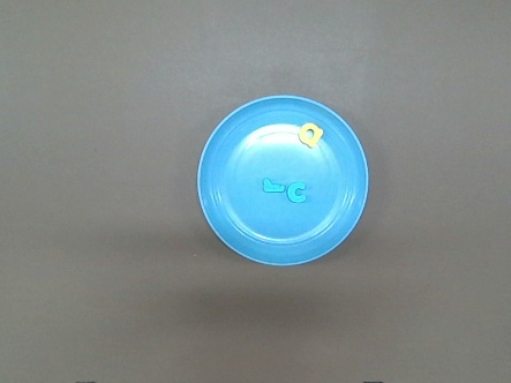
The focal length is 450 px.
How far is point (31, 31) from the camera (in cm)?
51.6
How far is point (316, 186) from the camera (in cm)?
53.6
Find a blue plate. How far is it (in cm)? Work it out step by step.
Location: (283, 177)
Endpoints: (198, 180), (367, 180)
Apparent span = 367 − 198 = 169 px
Actual span ≈ 19.5 cm
Depth = focal length × actual span ÷ apparent span = 450 × 19.5 ÷ 169 = 51.9 cm
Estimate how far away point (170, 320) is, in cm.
57.1
